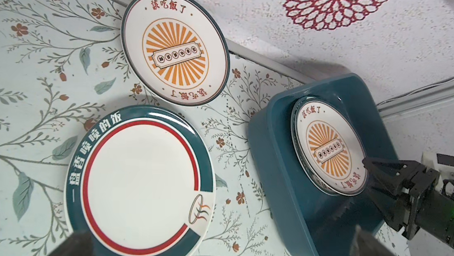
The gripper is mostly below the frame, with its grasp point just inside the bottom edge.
The gap from the gripper tips to the green-rim plate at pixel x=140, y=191 is around 263 mm.
